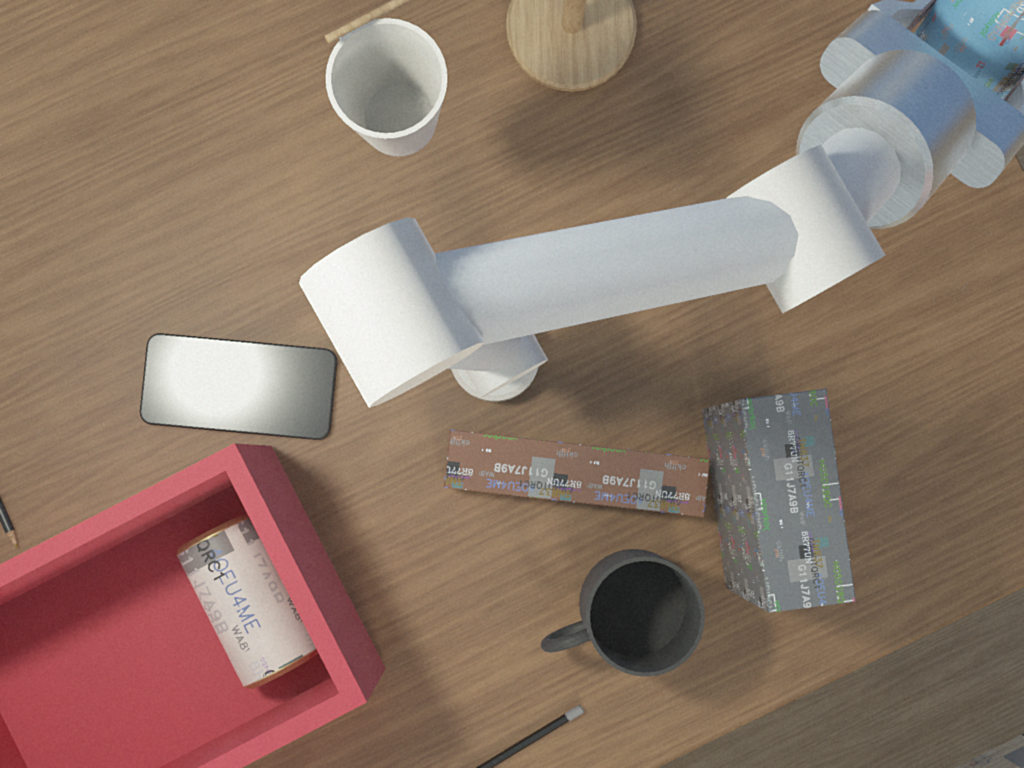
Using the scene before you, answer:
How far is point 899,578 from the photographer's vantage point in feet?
4.03

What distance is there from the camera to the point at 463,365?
32.39 inches

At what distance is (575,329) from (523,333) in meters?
0.59

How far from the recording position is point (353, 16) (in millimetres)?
1250

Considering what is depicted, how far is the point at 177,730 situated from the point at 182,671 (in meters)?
0.05

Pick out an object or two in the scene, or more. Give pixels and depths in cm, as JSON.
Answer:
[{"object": "can", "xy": [246, 602], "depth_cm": 115.7}]

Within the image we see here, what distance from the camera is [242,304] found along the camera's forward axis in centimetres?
123.8

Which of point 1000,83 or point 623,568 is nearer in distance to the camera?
point 1000,83

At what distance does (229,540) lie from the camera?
1.16 metres

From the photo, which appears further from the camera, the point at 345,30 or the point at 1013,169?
the point at 1013,169

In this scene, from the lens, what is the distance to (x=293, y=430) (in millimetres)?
1224

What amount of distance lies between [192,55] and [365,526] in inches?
16.01

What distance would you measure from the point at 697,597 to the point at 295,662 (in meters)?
0.31

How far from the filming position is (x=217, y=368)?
1.23 m

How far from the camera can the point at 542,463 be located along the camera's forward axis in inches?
46.90

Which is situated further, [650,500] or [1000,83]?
[650,500]

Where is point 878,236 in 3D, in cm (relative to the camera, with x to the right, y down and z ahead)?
(29.6, -11.9, 124.3)

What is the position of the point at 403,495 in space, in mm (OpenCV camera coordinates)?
(-87, 89, 1231)
